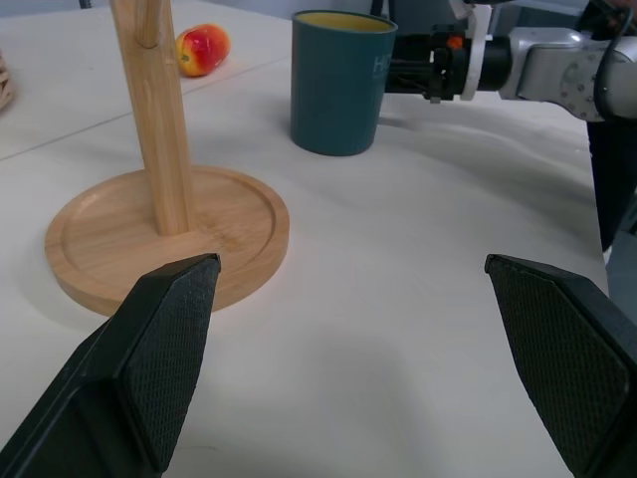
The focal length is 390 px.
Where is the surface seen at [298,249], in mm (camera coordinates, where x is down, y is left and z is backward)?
(5, 12, -230)

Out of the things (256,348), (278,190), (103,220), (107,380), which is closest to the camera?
(107,380)

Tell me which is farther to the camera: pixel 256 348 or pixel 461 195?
pixel 461 195

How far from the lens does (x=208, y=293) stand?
3.72 inches

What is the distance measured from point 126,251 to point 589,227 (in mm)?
303

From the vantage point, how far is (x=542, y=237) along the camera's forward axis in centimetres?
26.3

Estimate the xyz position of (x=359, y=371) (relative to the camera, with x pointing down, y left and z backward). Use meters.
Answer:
(0.056, -0.018, -0.168)

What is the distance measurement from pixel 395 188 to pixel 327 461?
0.20 meters

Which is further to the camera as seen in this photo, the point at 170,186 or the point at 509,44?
the point at 509,44

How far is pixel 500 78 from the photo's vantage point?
1.104 feet

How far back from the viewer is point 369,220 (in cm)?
25.8

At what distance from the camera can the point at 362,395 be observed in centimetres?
15.9

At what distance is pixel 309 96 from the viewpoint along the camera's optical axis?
302 mm

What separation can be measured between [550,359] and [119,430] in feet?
0.25

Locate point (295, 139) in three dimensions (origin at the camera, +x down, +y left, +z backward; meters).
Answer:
(-0.085, 0.020, -0.334)

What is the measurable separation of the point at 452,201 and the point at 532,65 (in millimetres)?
146

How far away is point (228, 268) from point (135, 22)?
111mm

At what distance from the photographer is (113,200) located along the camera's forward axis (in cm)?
23.0

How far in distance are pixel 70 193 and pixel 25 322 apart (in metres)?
0.10

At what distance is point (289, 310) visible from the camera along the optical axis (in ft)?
0.63

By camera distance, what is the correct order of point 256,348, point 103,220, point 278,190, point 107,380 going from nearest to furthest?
1. point 107,380
2. point 256,348
3. point 103,220
4. point 278,190

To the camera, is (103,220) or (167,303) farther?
(103,220)

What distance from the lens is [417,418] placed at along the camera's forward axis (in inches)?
5.99
